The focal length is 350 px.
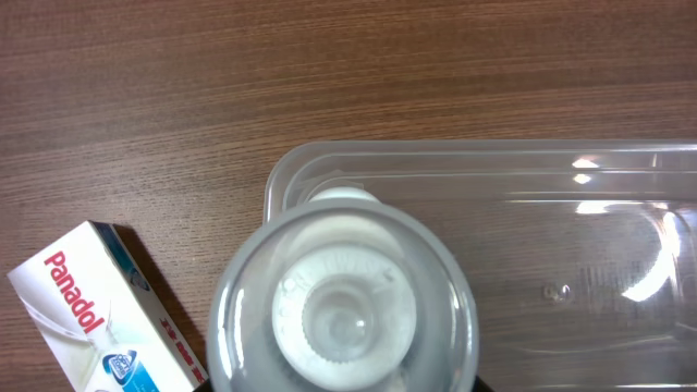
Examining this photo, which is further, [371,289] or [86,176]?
[86,176]

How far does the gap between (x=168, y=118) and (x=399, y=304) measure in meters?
0.215

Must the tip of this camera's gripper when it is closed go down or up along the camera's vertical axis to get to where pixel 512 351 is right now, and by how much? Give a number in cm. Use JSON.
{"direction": "down", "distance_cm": 5.9}

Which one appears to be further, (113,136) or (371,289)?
(113,136)

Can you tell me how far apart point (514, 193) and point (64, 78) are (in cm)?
30.3

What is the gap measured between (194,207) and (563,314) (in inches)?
9.33

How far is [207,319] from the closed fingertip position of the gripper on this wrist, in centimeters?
14.9

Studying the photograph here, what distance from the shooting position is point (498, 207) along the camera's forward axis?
0.223 meters

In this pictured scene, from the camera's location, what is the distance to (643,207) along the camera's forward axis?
225mm

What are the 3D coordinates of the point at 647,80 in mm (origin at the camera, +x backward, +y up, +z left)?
(-238, 79, -202)

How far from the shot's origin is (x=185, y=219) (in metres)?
0.219

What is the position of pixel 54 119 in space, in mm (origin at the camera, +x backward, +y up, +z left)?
(-227, 50, 191)

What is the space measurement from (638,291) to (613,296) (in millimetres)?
17

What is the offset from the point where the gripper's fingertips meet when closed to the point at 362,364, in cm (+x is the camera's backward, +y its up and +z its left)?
(2.6, 0.1, -0.3)

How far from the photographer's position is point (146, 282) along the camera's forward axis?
20.9cm

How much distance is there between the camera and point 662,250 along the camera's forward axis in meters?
0.221

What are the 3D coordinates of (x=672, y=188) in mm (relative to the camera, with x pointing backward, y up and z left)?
(-227, 5, -209)

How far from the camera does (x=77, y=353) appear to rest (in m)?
0.184

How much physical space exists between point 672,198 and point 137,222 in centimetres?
34.1

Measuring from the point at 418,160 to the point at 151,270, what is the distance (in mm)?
179

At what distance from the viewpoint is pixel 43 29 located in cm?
23.5

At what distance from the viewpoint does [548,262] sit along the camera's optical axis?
8.60 inches

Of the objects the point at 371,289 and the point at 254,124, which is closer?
the point at 371,289

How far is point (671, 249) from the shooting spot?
22.1cm

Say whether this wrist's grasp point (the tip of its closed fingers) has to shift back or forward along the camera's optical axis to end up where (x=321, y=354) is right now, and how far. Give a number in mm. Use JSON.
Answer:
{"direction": "back", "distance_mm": 26}
